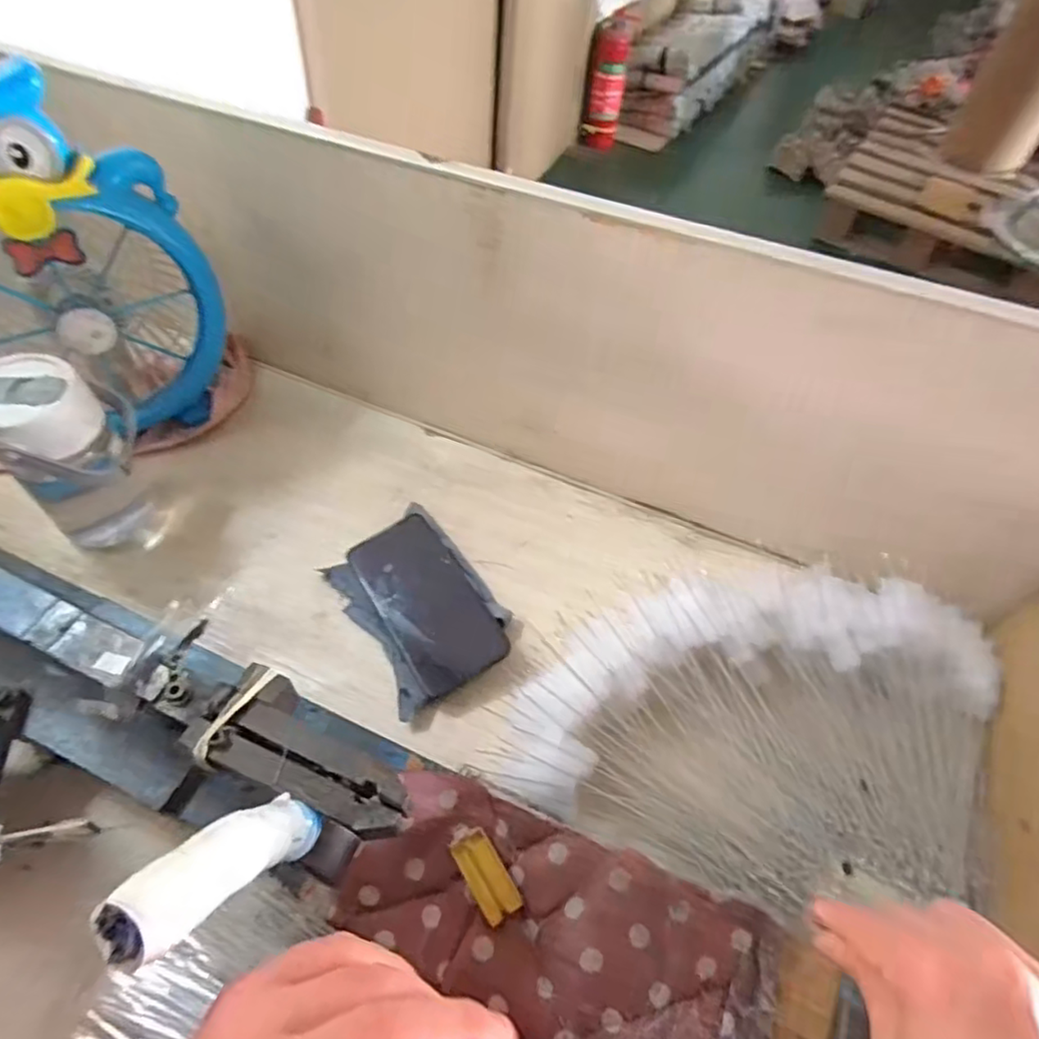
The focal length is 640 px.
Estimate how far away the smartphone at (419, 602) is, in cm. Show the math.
Edge pixels: (385, 528), (482, 673)
Physical span across the line of sight ≈ 14.7 cm
Apparent span = √((482 - 385)² + (673 - 528)²) = 174 px
Depth = focal length × physical span / apparent span = 640 × 14.7 / 174 = 54.1 cm
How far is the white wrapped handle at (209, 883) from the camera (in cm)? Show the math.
Edge pixels: (101, 949), (306, 805)
Physical span across the line of sight ≈ 9.5 cm
Apparent span = √((306 - 101)² + (949 - 805)²) = 251 px
Depth = focal length × physical span / apparent span = 640 × 9.5 / 251 = 24.2 cm
